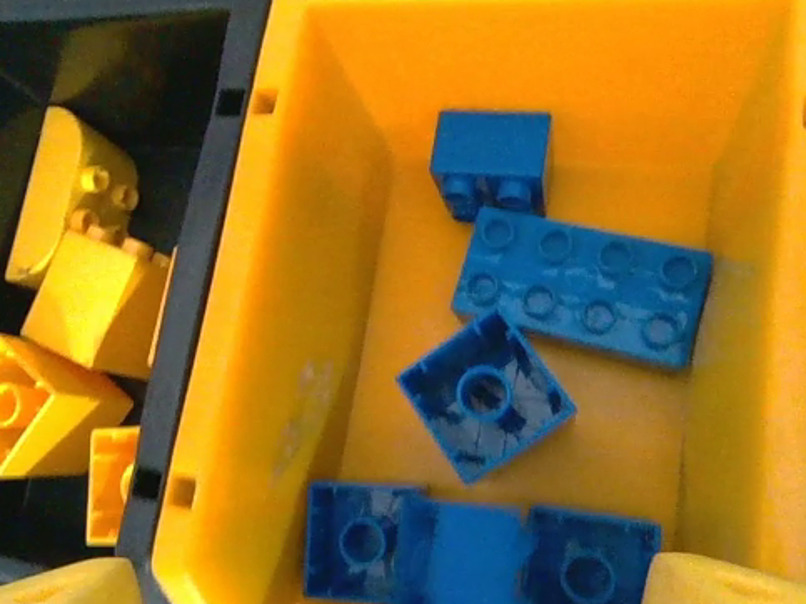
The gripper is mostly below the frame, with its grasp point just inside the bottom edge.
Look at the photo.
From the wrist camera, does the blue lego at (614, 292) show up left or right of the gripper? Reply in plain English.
right

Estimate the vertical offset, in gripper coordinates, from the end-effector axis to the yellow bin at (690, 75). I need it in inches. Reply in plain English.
Go 2.4 inches up.

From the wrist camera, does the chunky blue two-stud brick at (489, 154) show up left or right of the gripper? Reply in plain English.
right

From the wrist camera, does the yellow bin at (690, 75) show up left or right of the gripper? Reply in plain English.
right

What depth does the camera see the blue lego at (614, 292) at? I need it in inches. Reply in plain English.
Somewhere near 6.9 inches.

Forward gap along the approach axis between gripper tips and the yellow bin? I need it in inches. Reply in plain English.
Around 3.6 inches to go.

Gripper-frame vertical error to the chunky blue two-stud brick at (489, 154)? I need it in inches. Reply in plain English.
Move 1.6 inches up.

